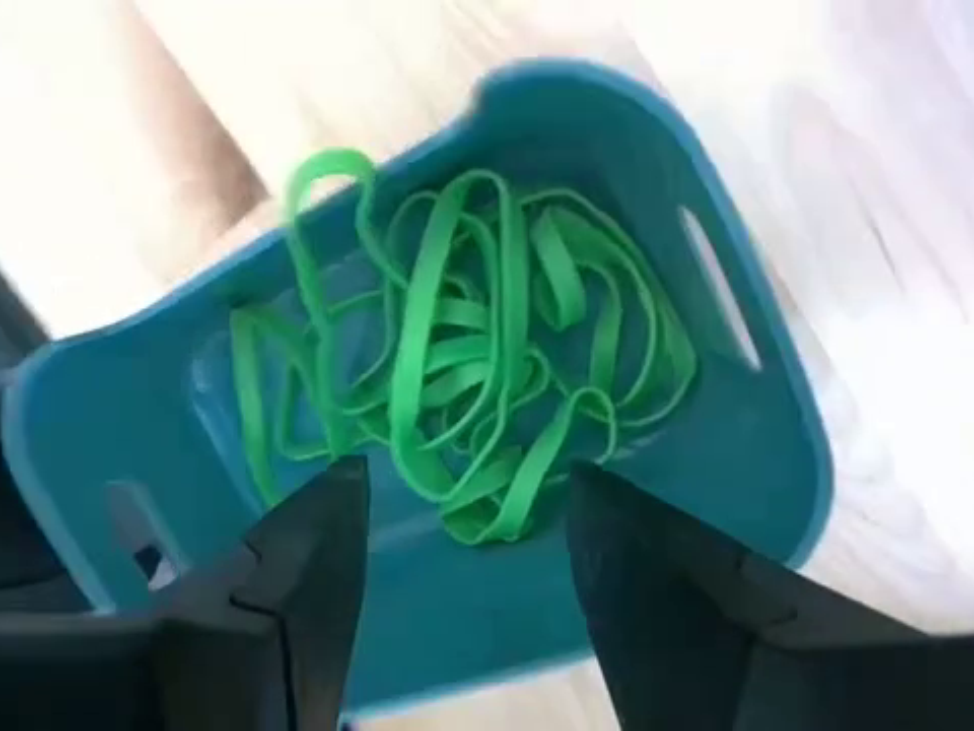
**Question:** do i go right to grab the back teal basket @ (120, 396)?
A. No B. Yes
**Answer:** A

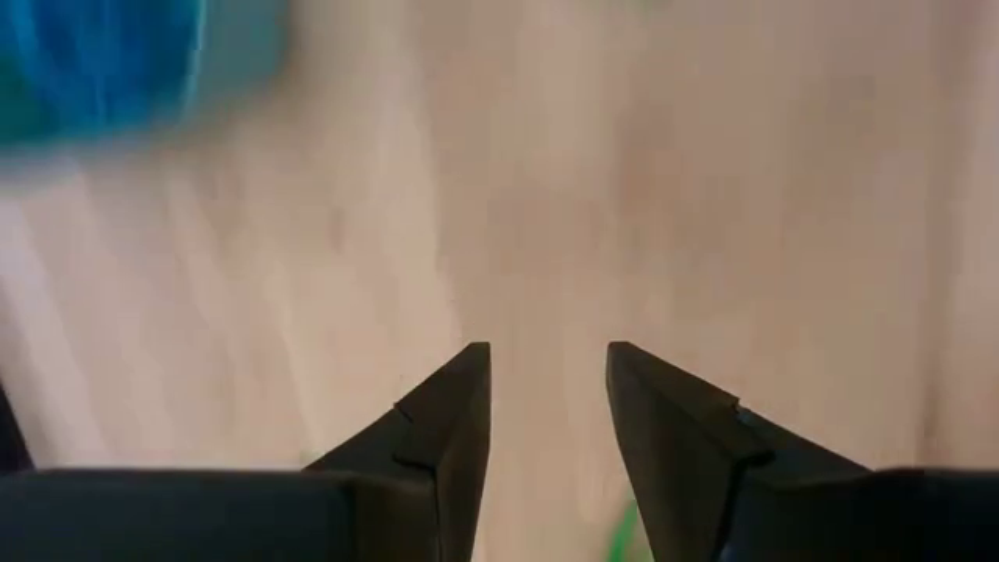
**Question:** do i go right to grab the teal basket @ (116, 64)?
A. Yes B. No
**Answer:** B

